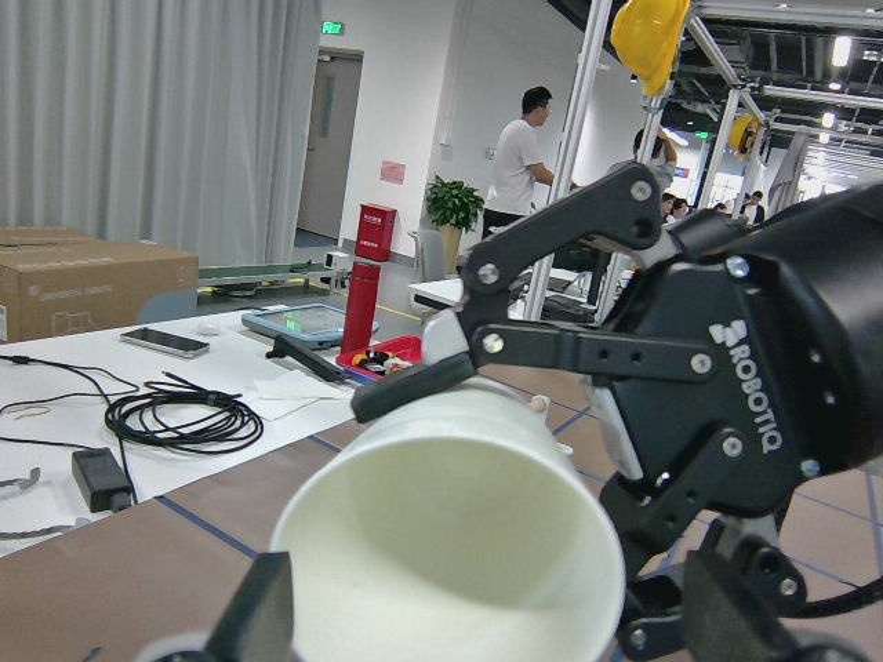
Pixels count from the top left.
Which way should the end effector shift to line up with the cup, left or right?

Easy: left.

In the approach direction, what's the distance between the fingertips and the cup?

The cup is 0.041 m ahead.

